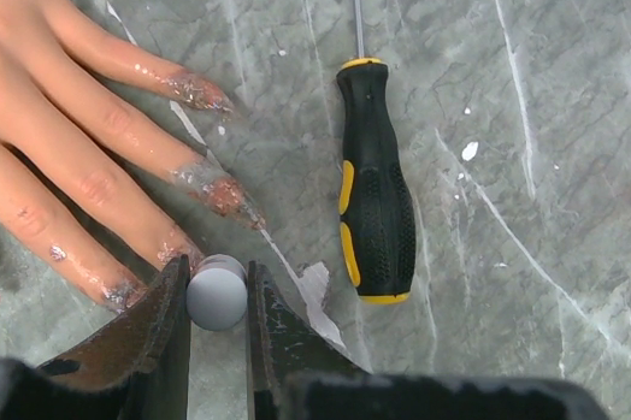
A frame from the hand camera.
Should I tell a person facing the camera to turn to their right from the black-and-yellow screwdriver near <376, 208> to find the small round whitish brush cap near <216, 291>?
yes
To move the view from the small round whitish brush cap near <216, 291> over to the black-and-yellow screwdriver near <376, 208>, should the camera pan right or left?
right
